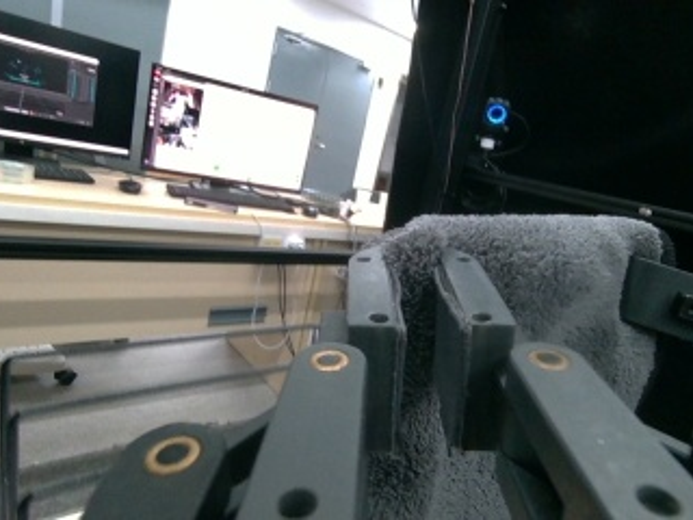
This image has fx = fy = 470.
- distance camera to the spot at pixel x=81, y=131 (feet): 5.1
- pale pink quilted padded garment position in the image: Not in view.
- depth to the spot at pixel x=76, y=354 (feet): 6.1
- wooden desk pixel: x=63, y=204
